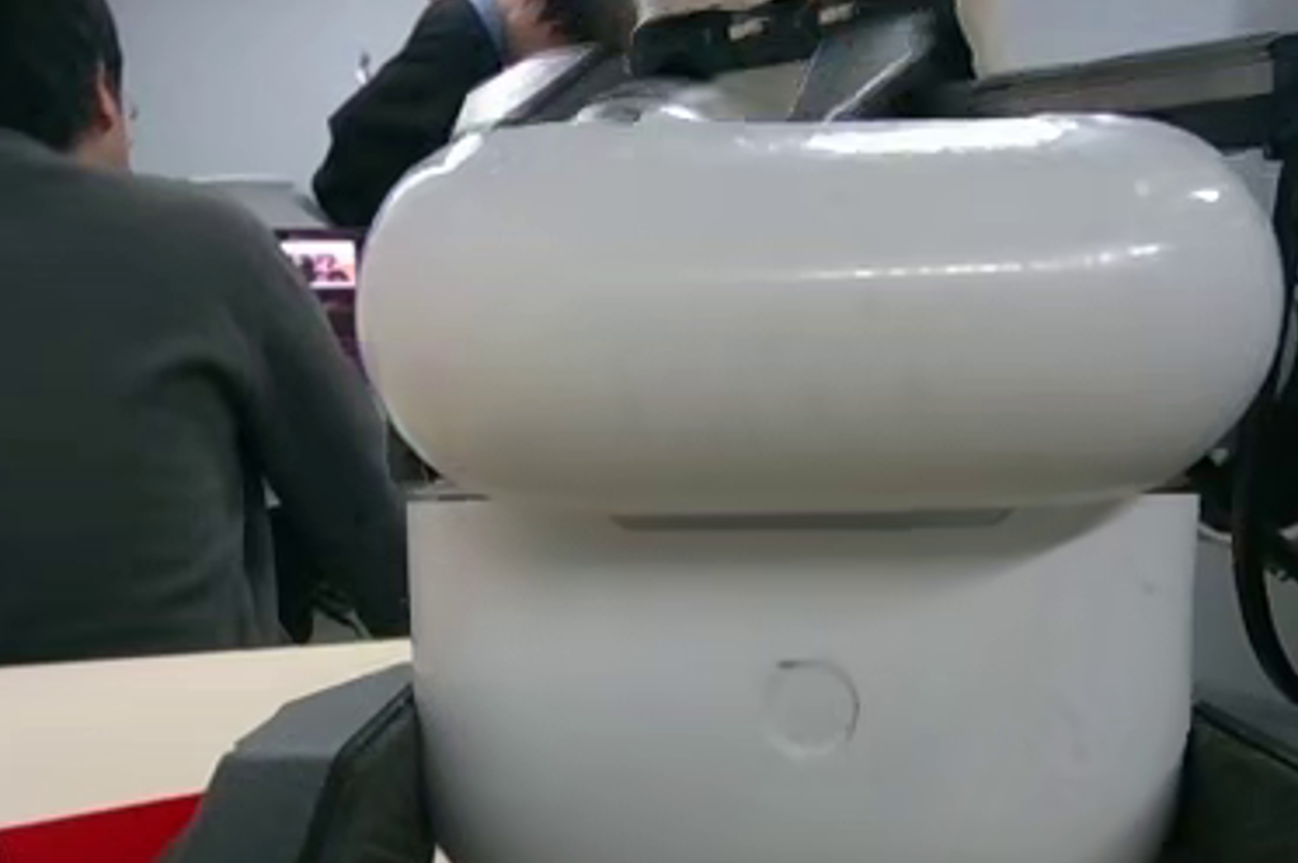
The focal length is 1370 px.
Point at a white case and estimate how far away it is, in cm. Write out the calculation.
Location: (802, 697)
Edge pixels: (412, 534), (1195, 534)
Size in pixels = 1195 - 412 = 783 px
True size ≈ 4.8 cm
Distance = focal length * true size / size in pixels = 1370 * 4.8 / 783 = 8.4 cm
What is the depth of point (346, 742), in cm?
8.5
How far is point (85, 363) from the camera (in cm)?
97.4
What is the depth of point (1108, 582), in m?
0.08
